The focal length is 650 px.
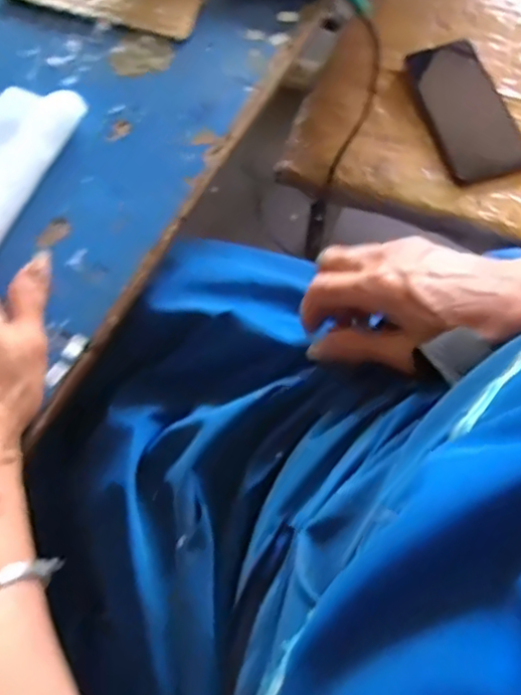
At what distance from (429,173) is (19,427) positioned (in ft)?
1.58

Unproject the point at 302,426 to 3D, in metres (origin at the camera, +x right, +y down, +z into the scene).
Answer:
(0.024, 0.045, 0.379)

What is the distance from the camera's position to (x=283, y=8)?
451 mm

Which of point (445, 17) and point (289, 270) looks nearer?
point (289, 270)

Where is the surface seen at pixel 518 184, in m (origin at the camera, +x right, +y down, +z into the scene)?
(0.256, -0.162, 0.634)

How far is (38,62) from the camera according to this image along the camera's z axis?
0.44 metres

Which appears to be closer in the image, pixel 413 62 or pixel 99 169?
pixel 99 169

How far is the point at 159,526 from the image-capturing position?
1.267 ft

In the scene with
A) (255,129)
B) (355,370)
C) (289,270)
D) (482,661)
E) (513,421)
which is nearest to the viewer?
(482,661)

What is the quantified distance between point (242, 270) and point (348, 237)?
1.704 feet

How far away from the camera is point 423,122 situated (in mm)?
669

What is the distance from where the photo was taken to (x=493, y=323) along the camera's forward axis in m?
0.33

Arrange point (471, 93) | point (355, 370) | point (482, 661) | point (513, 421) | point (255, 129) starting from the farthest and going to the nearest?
point (255, 129) > point (471, 93) > point (355, 370) > point (513, 421) > point (482, 661)

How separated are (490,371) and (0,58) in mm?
394

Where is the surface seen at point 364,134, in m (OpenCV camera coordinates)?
(0.110, -0.226, 0.669)

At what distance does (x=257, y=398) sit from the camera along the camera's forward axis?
37.6 centimetres

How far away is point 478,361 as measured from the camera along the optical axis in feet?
0.96

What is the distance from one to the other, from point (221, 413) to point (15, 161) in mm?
210

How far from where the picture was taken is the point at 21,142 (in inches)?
16.10

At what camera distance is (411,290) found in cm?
33.4

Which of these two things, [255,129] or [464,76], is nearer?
[464,76]

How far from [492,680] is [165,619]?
0.786 feet

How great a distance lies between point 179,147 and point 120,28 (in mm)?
107
